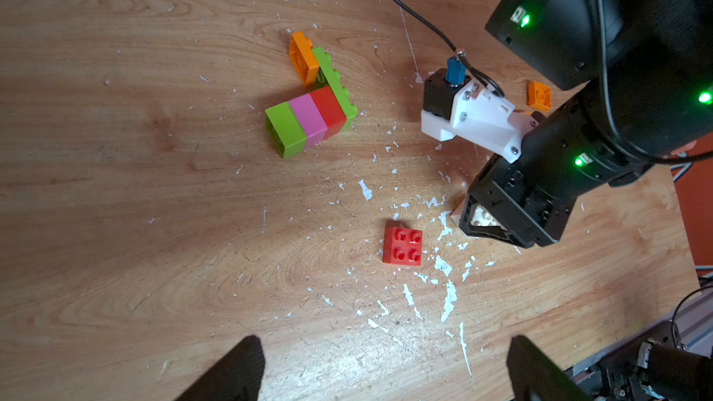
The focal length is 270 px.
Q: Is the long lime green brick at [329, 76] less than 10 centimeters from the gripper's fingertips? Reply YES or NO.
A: NO
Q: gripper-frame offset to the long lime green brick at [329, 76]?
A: left by 4.7 centimeters, then up by 6.7 centimeters, then forward by 19.1 centimeters
